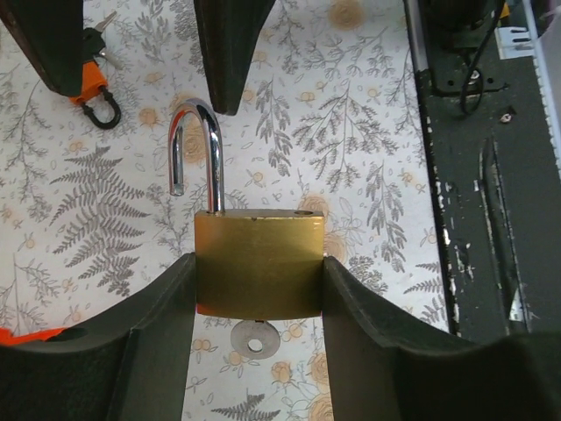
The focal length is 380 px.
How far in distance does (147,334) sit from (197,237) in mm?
66

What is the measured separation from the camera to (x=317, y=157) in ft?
1.248

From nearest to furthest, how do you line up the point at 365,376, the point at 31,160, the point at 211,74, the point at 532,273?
the point at 365,376, the point at 211,74, the point at 532,273, the point at 31,160

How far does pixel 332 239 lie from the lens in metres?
0.364

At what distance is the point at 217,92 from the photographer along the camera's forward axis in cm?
11.7

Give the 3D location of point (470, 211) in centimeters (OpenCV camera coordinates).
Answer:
(18.2, 0.1, 36.8)

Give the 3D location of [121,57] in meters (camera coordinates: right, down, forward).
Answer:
(-0.174, -0.167, 0.403)

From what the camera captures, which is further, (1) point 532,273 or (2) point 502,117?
(2) point 502,117

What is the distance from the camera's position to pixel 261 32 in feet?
1.343

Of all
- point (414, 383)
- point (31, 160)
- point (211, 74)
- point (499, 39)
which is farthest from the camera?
point (499, 39)

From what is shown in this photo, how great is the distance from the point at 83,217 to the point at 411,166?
0.330 meters

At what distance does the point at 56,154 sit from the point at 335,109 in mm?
292

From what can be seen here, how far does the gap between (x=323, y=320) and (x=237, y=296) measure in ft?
0.105

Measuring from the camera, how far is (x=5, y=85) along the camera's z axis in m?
0.397

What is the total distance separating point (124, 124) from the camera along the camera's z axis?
38.7cm

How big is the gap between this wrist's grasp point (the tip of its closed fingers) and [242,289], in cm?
1.7

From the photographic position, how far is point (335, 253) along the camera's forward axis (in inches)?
14.19

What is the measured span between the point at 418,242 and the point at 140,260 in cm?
26.7

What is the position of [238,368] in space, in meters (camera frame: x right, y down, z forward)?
(-0.038, 0.144, 0.339)

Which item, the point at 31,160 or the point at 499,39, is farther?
the point at 499,39

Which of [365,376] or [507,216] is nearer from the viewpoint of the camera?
[365,376]

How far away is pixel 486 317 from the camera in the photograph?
0.348m

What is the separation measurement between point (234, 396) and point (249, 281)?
246 millimetres

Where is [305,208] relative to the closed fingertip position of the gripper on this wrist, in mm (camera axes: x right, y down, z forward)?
(32, -22, 221)

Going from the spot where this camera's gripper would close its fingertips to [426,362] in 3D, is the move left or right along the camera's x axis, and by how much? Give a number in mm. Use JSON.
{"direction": "right", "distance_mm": 27}

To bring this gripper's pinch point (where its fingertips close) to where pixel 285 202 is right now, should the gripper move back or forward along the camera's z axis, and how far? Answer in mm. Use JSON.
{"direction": "forward", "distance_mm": 223}

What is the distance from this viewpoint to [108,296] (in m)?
0.352
